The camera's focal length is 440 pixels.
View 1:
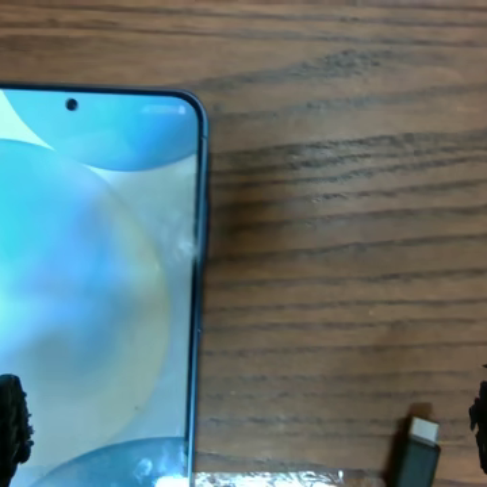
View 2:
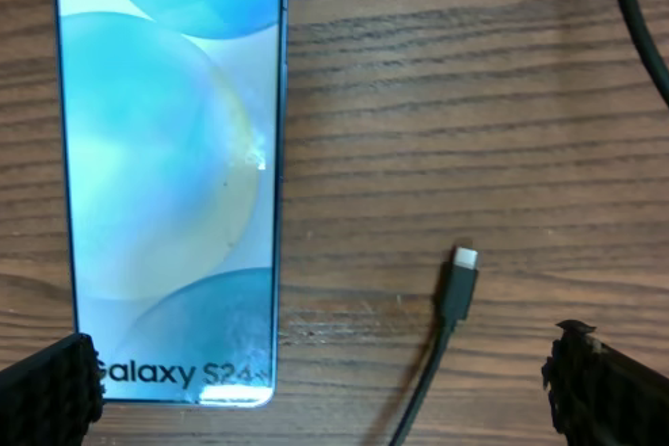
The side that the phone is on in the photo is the left.
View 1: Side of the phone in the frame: left.
